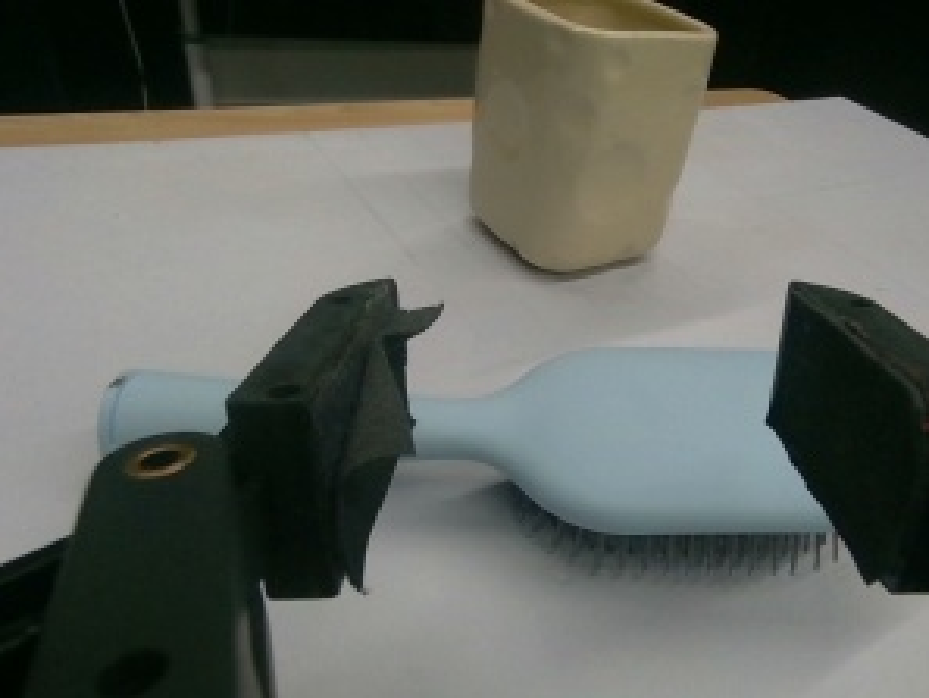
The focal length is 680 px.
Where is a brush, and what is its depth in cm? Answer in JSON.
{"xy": [627, 436], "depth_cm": 18.8}
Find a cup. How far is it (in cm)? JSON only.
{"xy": [592, 82], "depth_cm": 25.9}
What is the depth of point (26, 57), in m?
1.282
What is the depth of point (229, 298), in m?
0.268
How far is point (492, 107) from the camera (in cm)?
29.5
